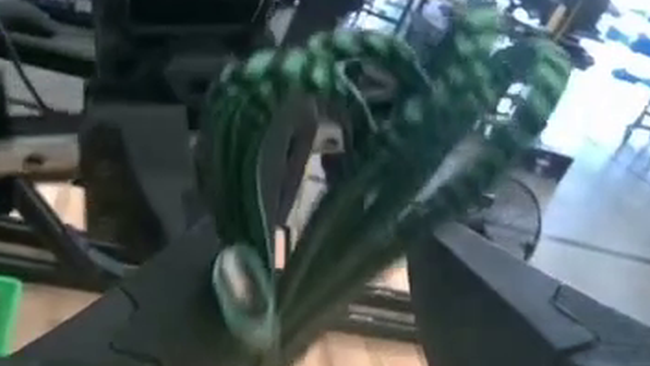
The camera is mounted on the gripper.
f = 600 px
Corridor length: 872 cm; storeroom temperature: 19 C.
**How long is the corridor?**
The corridor is 872 cm long.

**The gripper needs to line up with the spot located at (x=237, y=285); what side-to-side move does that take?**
0.6 inches left.

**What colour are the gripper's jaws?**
The gripper's jaws are black.

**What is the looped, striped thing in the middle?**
A bundle of cable or cord

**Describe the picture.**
A blurry view from a gripper shows a looped green and black bundle of cable or cord between two dark jaws, with a cluttered room and a pale floor behind.

